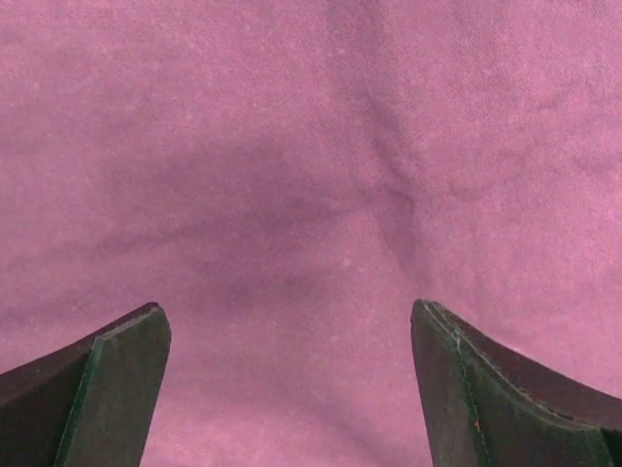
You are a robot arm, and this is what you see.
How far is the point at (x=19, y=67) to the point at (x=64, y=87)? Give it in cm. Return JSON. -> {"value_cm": 1.5}
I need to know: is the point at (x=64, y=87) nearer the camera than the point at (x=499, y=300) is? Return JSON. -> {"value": true}
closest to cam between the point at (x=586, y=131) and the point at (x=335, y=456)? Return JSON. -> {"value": "point at (x=586, y=131)"}
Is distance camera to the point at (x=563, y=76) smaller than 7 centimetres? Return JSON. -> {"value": false}
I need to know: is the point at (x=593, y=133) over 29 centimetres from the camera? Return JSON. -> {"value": false}
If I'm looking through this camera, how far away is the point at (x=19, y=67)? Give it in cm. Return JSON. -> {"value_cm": 17.2}
